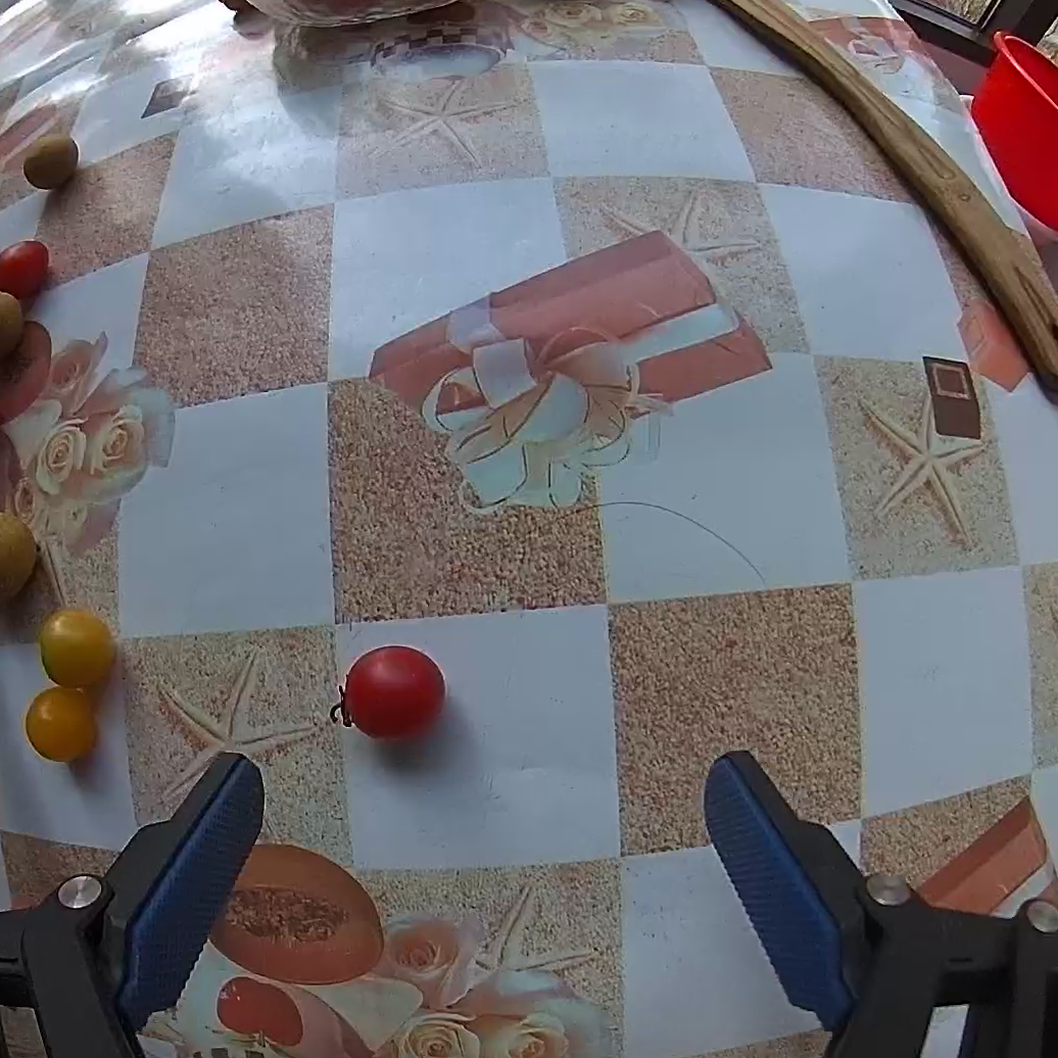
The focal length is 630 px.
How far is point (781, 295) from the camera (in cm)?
14.8
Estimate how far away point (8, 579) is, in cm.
14.5
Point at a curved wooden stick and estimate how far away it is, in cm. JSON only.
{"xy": [886, 127], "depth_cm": 13.8}
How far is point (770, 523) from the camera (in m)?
0.145
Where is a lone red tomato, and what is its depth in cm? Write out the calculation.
Location: (394, 690)
Opposite edges: (346, 673), (440, 713)
Apparent span = sqrt((440 - 346)^2 + (713 - 673)^2) = 102 px
Real span ≈ 2.2 cm
Distance from the camera = focal length * real span / apparent span = 630 * 2.2 / 102 = 13.6 cm
